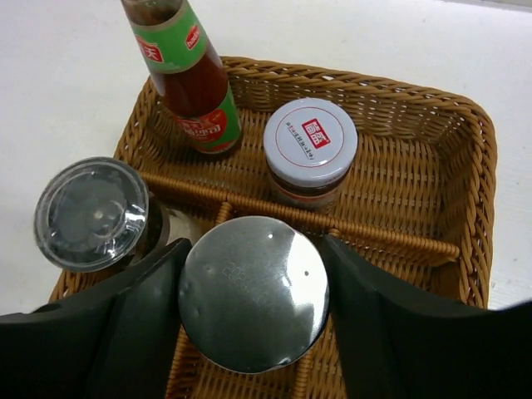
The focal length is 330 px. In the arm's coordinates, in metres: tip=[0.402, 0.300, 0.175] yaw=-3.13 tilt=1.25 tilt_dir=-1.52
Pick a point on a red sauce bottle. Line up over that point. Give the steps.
Red sauce bottle: pixel (189, 76)
Going straight down, the gripper lands at: (256, 244)
Gap right in the picture ≈ -0.046 m
Gap up in the picture ≈ 0.114 m
Picture right, in the arm's axes = (cos(yaw), sin(yaw)) = (cos(-3.13), sin(-3.13)) = (-1.000, -0.012)
Picture up, in the arm's axes = (-sin(yaw), cos(yaw)) = (0.012, -1.000)
Move = gap right × picture right + gap up × picture up = -0.046 × (-1.000, -0.012) + 0.114 × (0.012, -1.000) = (0.047, -0.113) m
Target = tip + move = (0.402, 0.300) + (0.047, -0.113) = (0.449, 0.187) m
Distance to move = √(0.047² + (-0.113)²) = 0.122 m
Lined up already (within 0.02 m)? 0.122 ≥ 0.02, so no
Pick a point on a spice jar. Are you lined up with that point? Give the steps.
Spice jar: pixel (311, 137)
Going straight down, the gripper lands at: (256, 244)
Gap right in the picture ≈ 0.029 m
Gap up in the picture ≈ 0.081 m
Picture right, in the arm's axes = (cos(yaw), sin(yaw)) = (cos(-3.13), sin(-3.13)) = (-1.000, -0.012)
Picture up, in the arm's axes = (-sin(yaw), cos(yaw)) = (0.012, -1.000)
Move = gap right × picture right + gap up × picture up = 0.029 × (-1.000, -0.012) + 0.081 × (0.012, -1.000) = (-0.028, -0.081) m
Target = tip + move = (0.402, 0.300) + (-0.028, -0.081) = (0.374, 0.219) m
Distance to move = √((-0.028)² + (-0.081)²) = 0.086 m
Lined up (within 0.02 m)? 0.086 ≥ 0.02, so no
